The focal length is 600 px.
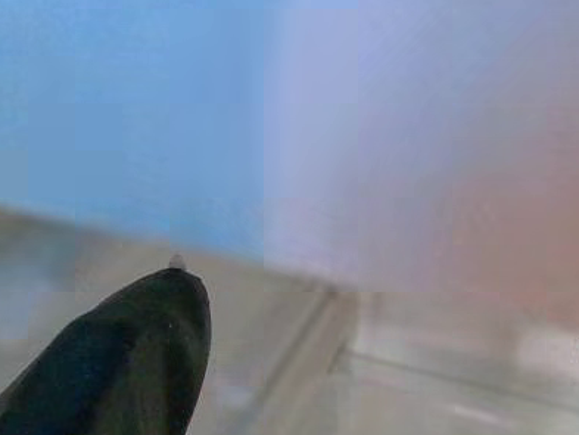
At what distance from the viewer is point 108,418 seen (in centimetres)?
6.5

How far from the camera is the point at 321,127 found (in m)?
0.065

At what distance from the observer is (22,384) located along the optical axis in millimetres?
67

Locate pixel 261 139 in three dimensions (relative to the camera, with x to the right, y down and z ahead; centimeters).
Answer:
(-0.3, -0.8, 6.7)

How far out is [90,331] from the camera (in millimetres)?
72

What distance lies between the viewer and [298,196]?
0.227ft

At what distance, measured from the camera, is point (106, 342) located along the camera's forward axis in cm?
7.0

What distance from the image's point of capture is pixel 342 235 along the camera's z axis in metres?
0.070

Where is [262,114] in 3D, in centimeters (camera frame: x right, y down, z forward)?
(-0.3, -1.1, 6.6)

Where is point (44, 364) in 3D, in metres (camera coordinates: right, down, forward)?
(-0.027, 0.016, 0.069)

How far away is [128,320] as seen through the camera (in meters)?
0.075

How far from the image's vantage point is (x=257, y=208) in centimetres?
7.1
